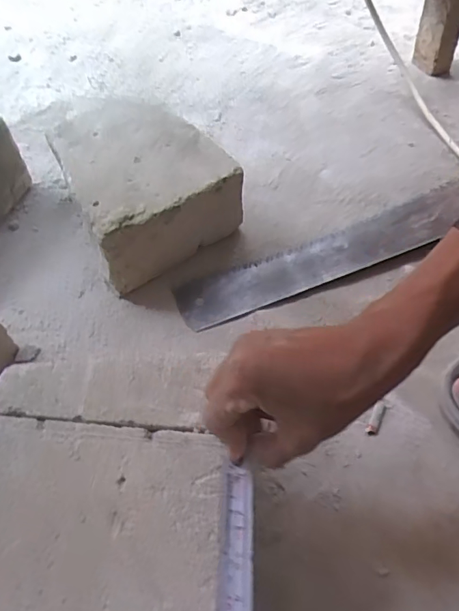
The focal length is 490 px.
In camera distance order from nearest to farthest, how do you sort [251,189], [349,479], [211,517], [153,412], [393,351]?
[393,351], [211,517], [153,412], [349,479], [251,189]

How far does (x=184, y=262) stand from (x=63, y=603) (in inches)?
14.09

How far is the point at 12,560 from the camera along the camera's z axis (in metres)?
0.323

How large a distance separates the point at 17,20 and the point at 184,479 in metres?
0.864

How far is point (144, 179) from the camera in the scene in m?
0.512

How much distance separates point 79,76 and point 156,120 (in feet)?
0.972

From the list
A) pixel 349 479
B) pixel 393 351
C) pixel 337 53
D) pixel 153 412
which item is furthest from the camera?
pixel 337 53

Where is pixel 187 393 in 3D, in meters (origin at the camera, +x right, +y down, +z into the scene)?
(-0.033, 0.069, 0.385)

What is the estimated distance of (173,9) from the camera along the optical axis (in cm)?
86.5

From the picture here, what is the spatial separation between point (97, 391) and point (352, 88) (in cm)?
60.0

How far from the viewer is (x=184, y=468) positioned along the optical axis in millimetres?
357

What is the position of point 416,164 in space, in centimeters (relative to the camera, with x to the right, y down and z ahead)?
(25.0, -18.8, 65.3)

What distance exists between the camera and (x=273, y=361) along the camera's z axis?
29.8cm

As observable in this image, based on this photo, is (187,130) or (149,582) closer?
(149,582)

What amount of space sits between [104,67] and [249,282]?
478 mm

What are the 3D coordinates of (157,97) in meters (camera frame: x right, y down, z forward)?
(-0.109, -0.315, 0.740)

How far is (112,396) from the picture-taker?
383mm

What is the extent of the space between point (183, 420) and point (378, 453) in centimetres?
19.9

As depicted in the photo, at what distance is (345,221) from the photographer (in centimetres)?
59.8

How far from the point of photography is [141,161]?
0.527 meters

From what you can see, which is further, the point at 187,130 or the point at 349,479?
the point at 187,130

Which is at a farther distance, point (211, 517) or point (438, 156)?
point (438, 156)

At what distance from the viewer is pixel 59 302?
1.801ft
